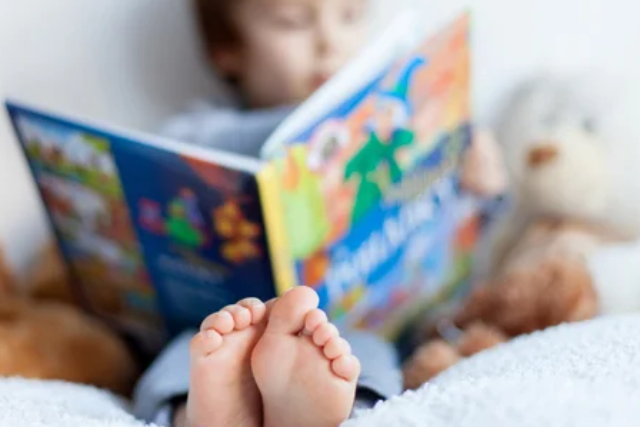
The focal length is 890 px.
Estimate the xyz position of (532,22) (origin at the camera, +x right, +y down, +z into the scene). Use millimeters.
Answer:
(257, -232, 1075)

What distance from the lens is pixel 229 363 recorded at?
23.5 inches

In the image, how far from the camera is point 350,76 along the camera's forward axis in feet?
2.65

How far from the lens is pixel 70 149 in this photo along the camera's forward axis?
0.77 m

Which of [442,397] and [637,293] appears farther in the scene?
[637,293]

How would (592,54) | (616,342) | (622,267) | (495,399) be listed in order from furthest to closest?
(592,54)
(622,267)
(616,342)
(495,399)

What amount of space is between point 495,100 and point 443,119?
0.75ft

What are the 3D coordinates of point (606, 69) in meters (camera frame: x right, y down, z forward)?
(0.33, -0.17, 1.04)

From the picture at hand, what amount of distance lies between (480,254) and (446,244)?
0.14 metres

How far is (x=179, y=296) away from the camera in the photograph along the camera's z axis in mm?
841

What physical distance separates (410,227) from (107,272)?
0.31m

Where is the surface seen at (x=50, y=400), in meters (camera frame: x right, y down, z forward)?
(-0.20, 0.14, 0.67)

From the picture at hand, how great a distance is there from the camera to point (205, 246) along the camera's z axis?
0.77 metres

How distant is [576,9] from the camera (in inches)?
42.4

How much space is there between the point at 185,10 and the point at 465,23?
33 cm

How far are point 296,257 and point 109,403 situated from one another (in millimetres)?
196

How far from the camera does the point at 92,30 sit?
0.95 meters

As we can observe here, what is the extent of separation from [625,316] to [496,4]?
1.60ft

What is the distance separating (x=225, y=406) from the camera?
0.61 metres

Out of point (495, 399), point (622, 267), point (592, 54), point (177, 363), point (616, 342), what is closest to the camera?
point (495, 399)

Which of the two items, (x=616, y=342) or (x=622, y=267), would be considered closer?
(x=616, y=342)

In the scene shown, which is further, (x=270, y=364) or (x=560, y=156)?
(x=560, y=156)

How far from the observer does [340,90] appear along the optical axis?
0.80m
